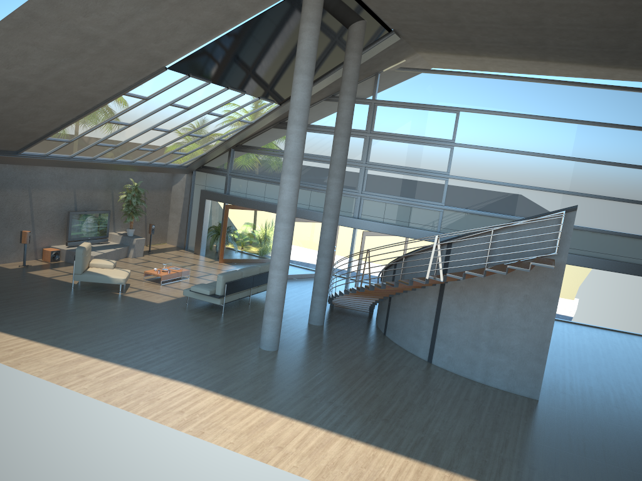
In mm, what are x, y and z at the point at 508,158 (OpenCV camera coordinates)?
(5100, -2222, 15102)

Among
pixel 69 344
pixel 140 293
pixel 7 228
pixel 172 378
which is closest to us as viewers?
pixel 172 378

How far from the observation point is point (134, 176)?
1860cm

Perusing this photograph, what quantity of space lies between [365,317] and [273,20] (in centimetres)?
747

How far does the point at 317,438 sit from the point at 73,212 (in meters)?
11.4

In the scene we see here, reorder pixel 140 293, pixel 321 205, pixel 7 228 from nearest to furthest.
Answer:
pixel 140 293 → pixel 7 228 → pixel 321 205

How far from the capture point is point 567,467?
7.87 meters

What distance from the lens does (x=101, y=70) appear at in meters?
10.6

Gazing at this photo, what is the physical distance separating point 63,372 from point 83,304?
3.82m

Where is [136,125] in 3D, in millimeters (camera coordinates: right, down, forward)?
(-4610, -2872, 13881)

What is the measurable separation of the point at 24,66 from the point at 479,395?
9900mm

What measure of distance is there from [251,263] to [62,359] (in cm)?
1031

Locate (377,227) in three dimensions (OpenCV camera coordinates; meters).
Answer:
(1.65, -0.37, 16.15)

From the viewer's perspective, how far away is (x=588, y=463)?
8.09 metres

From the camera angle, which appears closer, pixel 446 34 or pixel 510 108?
pixel 446 34

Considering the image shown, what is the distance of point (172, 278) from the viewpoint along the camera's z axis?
1519 cm

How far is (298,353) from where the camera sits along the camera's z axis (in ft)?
36.0

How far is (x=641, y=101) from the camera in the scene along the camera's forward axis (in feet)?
46.7

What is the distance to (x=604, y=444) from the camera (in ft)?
28.7

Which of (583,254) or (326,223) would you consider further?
(583,254)

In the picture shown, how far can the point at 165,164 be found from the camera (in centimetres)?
1801

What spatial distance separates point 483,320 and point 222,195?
423 inches

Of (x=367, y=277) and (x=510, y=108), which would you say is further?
(x=367, y=277)
